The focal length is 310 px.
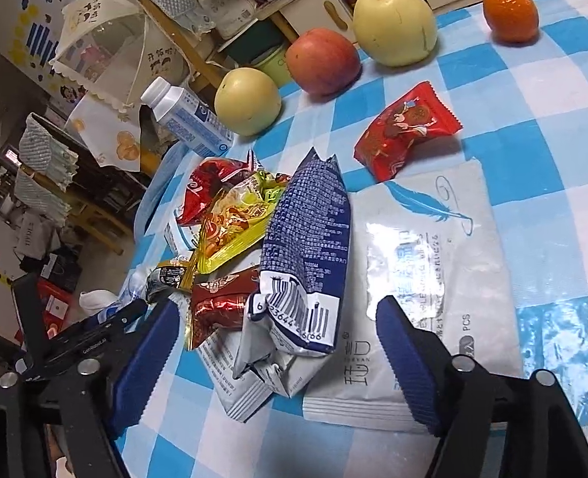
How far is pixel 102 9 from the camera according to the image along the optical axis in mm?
821

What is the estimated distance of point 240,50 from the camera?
1.302 m

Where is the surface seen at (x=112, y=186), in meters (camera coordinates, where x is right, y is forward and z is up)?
(-0.937, 1.398, 0.263)

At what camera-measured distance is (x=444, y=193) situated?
14.1 cm

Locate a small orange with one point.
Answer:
[511, 12]

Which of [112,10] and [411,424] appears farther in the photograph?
[112,10]

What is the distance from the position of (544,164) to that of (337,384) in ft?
0.515

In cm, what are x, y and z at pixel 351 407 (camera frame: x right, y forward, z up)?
(2.5, 11.9, -7.3)

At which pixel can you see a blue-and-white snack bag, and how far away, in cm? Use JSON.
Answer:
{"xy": [304, 260], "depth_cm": 11.8}

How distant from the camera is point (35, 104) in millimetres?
3274

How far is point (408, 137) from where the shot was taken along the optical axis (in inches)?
6.92

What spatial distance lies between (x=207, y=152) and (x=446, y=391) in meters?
0.399

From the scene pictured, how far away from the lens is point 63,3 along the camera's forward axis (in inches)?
46.48

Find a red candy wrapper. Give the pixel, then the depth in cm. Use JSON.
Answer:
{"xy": [404, 134], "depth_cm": 17.4}

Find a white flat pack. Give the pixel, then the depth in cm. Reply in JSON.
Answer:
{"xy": [424, 270], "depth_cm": 12.7}

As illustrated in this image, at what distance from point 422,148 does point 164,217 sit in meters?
0.358

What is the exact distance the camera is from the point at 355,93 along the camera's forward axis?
275 mm

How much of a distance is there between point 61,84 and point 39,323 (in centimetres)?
274.1

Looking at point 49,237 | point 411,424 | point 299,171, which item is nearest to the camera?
point 411,424

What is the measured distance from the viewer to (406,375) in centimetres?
8.2

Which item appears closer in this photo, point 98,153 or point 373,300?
point 373,300
